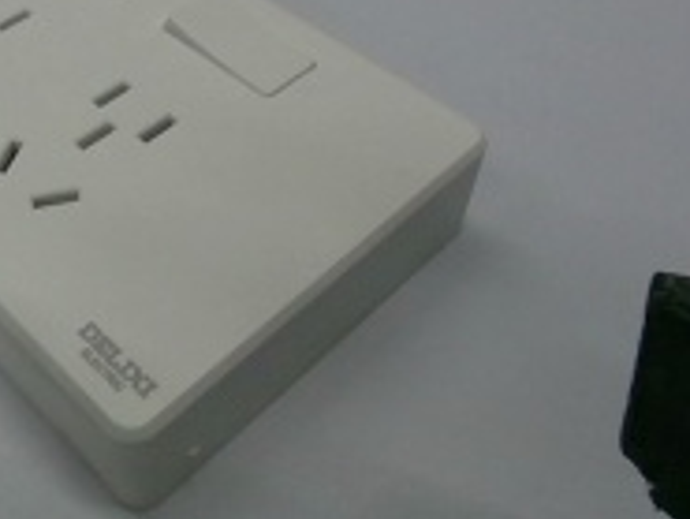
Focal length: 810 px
Input: I'd like to know which is nearer the camera: the spot at pixel (628, 259) or the spot at pixel (154, 438).
Output: The spot at pixel (154, 438)
Input: What's the as-the-crow-flies distance from the spot at pixel (154, 438) to the spot at pixel (382, 300)? No need to be exact.
Output: 6 cm
Input: Is it more than 7.4 cm from the camera to the spot at pixel (382, 300)? Yes or no?
Output: Yes
